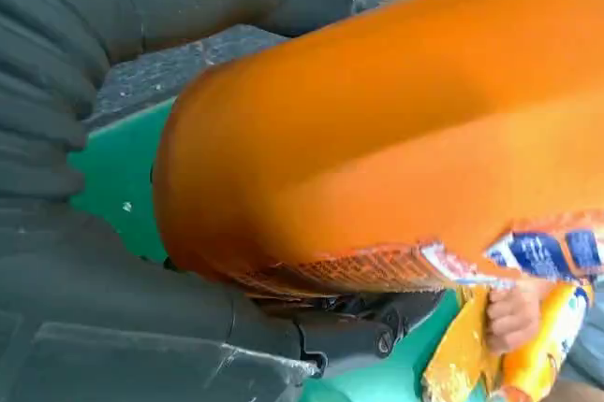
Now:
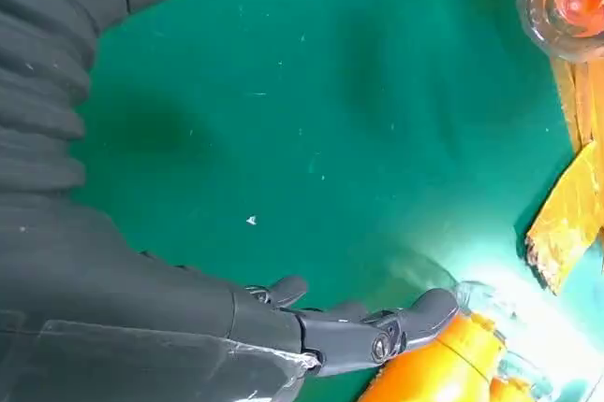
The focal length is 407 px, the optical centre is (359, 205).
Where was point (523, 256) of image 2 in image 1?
[420, 396]
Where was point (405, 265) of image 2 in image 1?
[324, 400]
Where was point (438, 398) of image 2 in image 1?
out of view
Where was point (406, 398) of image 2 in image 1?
out of view
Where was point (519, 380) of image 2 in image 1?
out of view
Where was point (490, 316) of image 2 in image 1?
out of view
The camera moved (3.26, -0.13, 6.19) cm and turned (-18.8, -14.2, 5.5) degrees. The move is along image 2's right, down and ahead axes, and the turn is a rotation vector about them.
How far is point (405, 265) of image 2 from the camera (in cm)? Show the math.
Match in image 1: (324, 400)
Lens distortion: small
Without the rotation = (324, 400) rotated by (18.8, 14.2, -5.5) degrees = (436, 252)
Parallax in x = 436 - 405 = 31 px
Pixels from centre = 436 - 359 = 77 px
Depth = (focal length · move right - pixels from centre · move ahead) / parallax = (407 · 3.26 - 77 · 6.19) / 31 = (1326.82 - 476.63) / 31 = 850.19 / 31 = 27.4 cm
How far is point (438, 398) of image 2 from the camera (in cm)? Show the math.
Match in image 1: out of view, so can't triangulate
Depth ≈ 25.9 cm
